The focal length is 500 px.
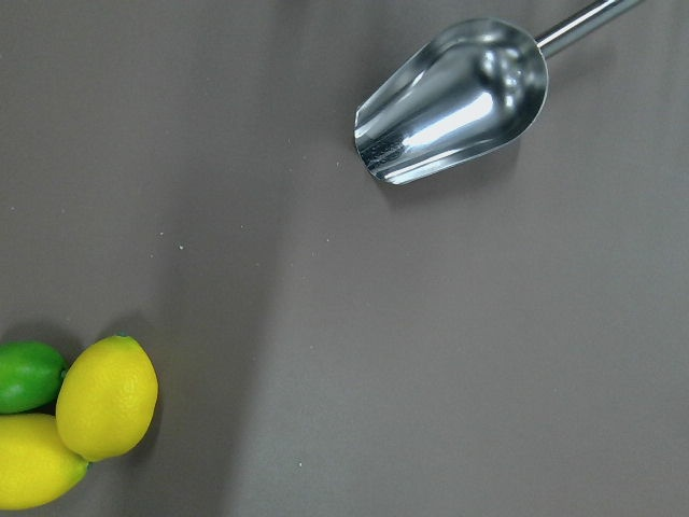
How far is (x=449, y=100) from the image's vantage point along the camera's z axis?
14.99 inches

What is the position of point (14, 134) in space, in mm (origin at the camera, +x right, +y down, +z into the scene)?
(-270, -100, 403)

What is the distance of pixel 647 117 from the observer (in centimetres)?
40.3

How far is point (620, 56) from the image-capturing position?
404mm

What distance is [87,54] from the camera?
1.327 ft

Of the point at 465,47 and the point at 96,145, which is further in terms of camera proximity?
the point at 96,145

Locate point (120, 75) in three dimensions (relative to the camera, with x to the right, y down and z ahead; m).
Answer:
(-0.184, -0.147, 0.404)

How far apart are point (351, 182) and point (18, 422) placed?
30.6cm

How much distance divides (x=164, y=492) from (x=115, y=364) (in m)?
0.12

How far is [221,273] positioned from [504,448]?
268mm

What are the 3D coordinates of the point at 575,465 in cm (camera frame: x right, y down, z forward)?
(18.5, 16.8, 40.0)

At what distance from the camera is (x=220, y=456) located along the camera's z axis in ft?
1.31

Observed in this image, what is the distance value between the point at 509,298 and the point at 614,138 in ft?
0.51

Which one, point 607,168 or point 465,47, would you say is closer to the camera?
point 465,47

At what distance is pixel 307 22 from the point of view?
1.328 ft

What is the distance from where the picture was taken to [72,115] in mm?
404

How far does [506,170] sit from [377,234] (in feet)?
0.38

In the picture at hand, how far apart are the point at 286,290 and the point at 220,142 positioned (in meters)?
0.13

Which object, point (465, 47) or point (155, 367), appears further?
point (155, 367)

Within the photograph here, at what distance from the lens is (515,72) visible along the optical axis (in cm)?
37.5

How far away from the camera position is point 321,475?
40.0 centimetres
